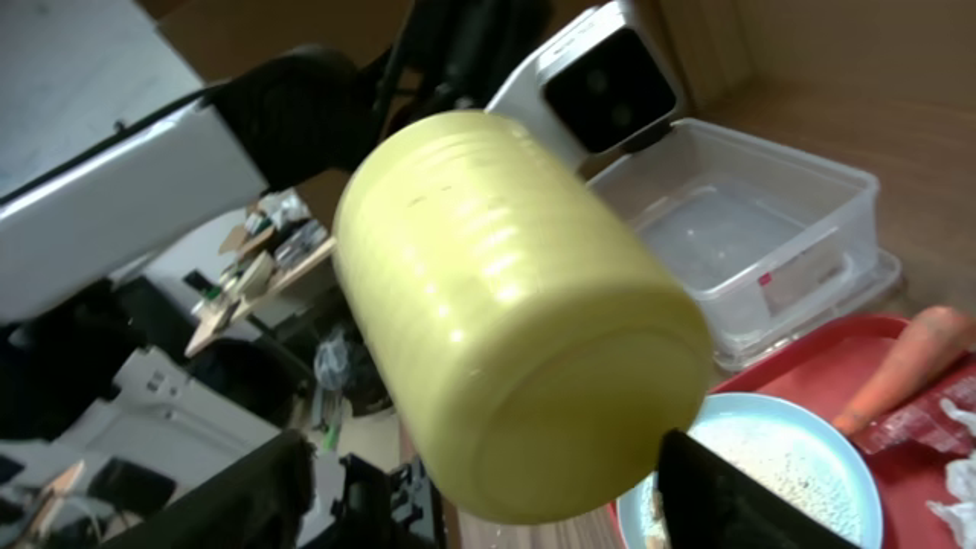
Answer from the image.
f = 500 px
For someone facing the lens head-on, which arm, right or left, could reach the plate near [726, 406] without crossing their body? Return JSON. -> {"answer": "left"}
If the gripper closed right now aiming at the carrot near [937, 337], on which side of the gripper, from the camera's view, would the carrot be left behind, left or right? Return JSON. -> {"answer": "right"}
If only the left half of the picture were blacked out, would the carrot be mostly blacked out too? Return JSON. -> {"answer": "no"}
